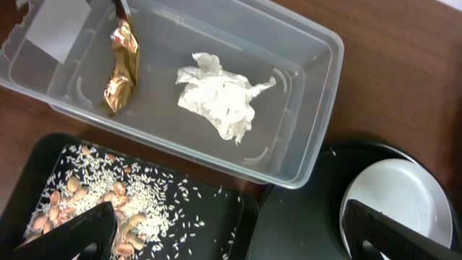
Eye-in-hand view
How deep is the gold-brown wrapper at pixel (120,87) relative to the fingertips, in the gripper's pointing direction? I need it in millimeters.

Roughly 213 mm

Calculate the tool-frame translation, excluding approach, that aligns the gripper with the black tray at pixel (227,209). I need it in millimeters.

Left: 6 mm, then down: 171 mm

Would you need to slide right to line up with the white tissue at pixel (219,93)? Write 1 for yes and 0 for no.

0

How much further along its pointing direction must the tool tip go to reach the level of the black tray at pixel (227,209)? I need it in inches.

Roughly 6.9 in

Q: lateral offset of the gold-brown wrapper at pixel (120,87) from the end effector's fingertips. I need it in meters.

Left: 0.137 m

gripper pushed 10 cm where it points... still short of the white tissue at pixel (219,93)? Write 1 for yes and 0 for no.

1

